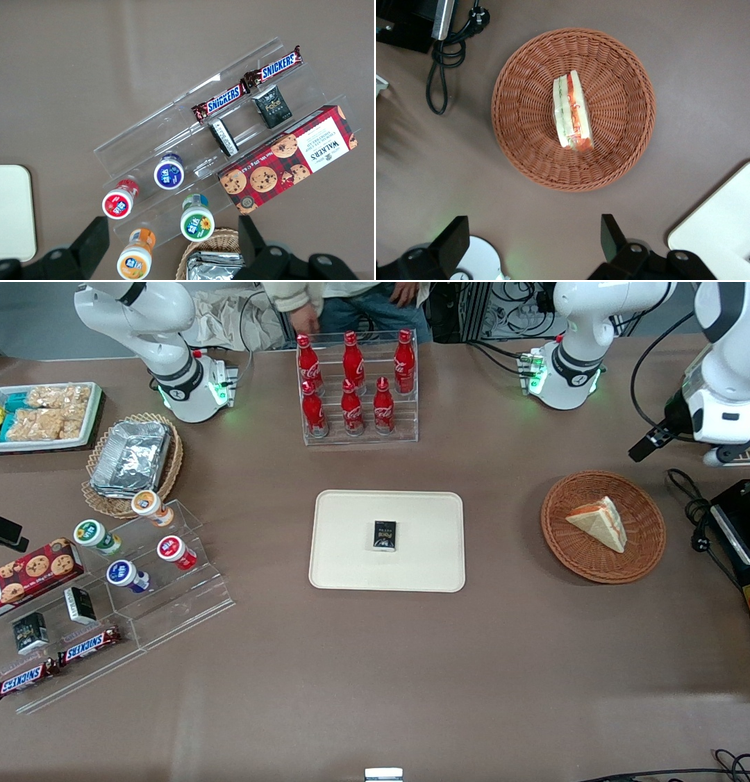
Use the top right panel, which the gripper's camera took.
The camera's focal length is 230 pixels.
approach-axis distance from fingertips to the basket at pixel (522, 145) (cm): 29.5
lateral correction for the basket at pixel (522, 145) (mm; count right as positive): -71
